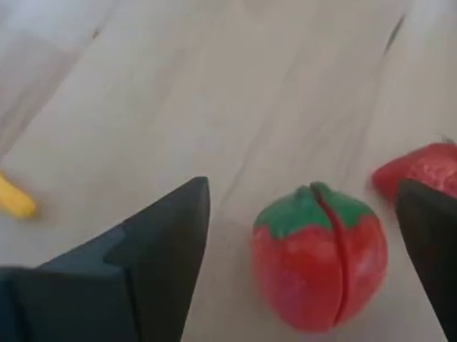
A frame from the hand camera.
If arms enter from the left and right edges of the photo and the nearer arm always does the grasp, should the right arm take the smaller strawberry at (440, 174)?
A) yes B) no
A) yes
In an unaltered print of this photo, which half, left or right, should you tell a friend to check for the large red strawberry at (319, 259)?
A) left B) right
B) right
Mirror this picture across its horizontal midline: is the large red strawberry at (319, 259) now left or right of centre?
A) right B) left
A) right
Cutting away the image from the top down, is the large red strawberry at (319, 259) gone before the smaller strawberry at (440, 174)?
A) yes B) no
B) no
